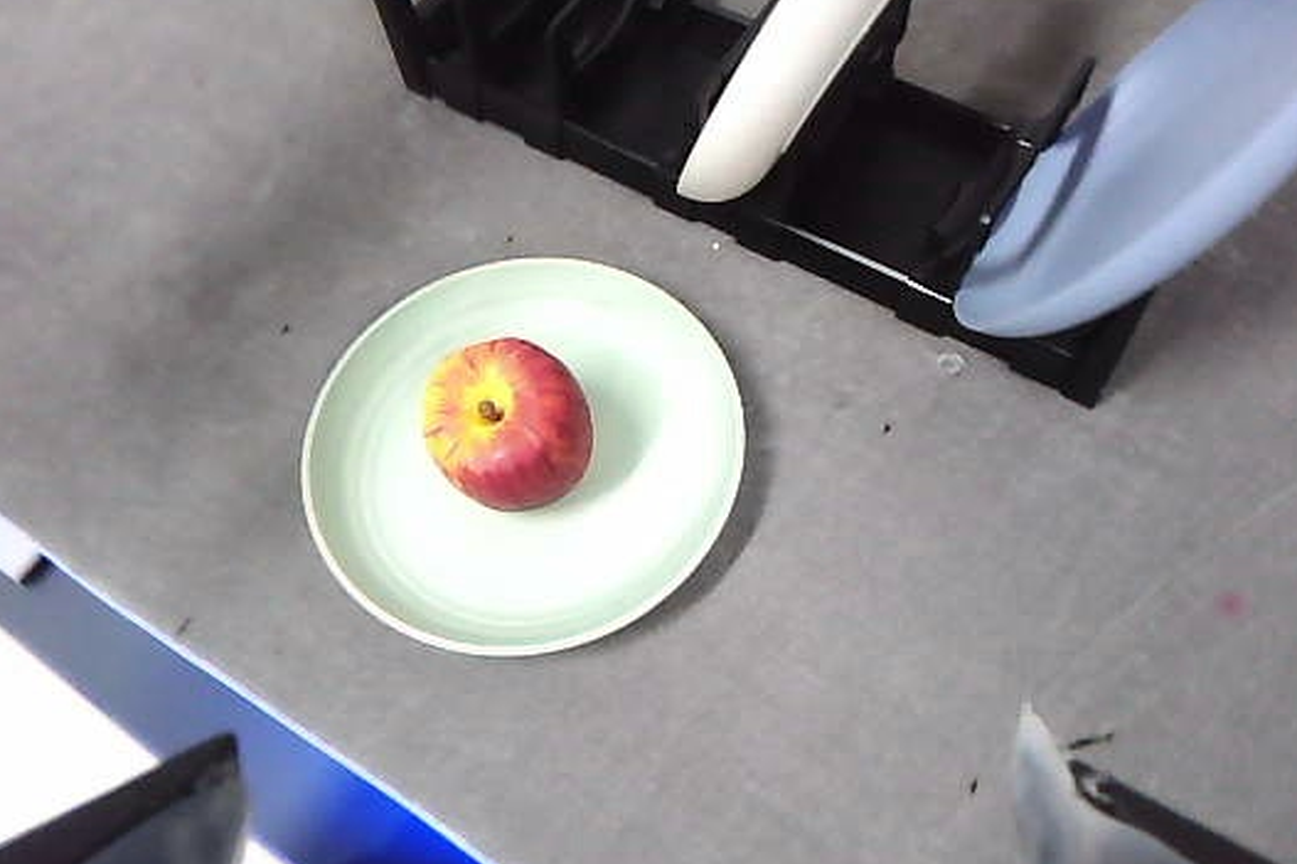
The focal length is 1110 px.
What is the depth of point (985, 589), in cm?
47.1
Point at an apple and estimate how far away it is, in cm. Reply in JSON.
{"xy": [510, 432], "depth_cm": 44.4}
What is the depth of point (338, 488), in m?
0.499
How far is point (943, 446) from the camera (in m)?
0.498
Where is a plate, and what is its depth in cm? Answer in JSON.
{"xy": [471, 579], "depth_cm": 48.8}
